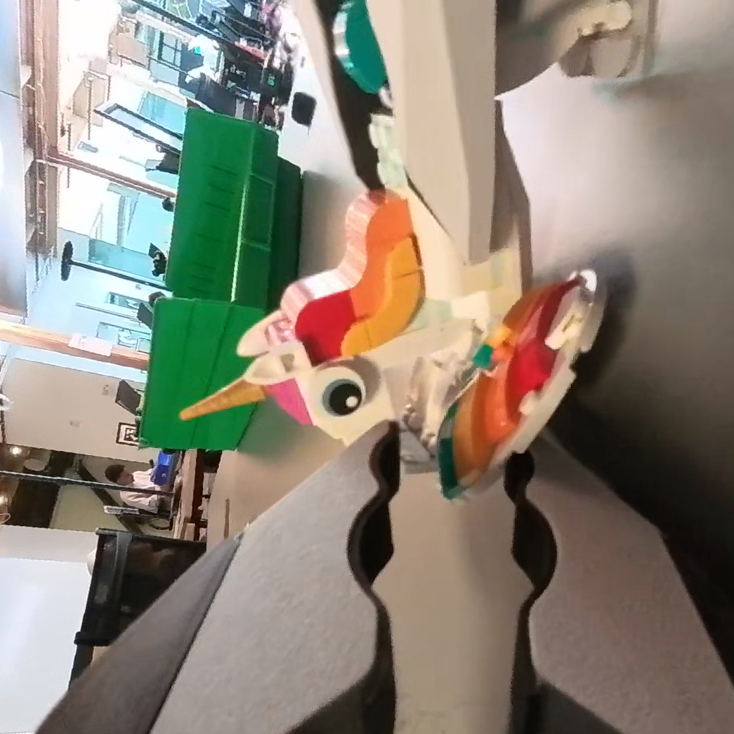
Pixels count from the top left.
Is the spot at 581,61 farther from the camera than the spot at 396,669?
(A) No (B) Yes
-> (A) No
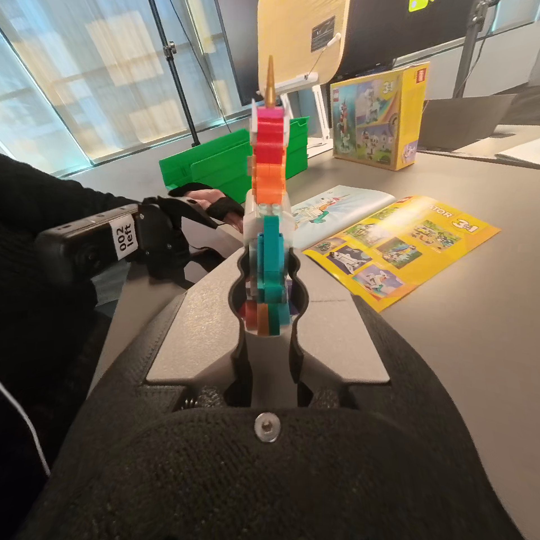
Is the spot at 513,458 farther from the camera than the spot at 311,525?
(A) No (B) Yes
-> (B) Yes
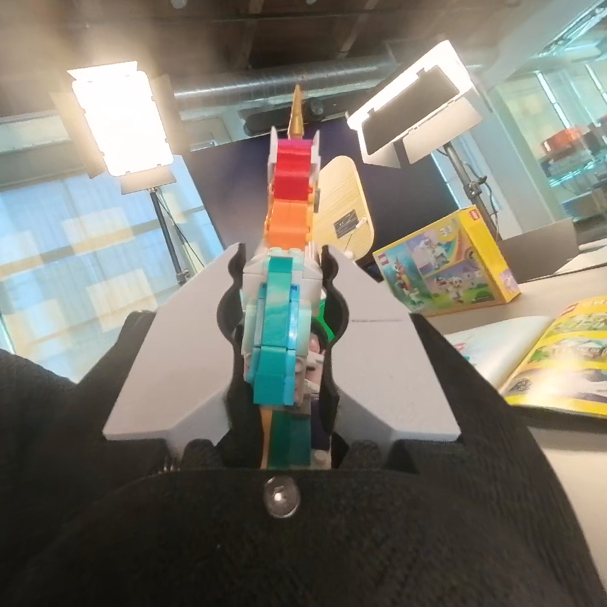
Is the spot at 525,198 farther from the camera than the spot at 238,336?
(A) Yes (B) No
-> (A) Yes
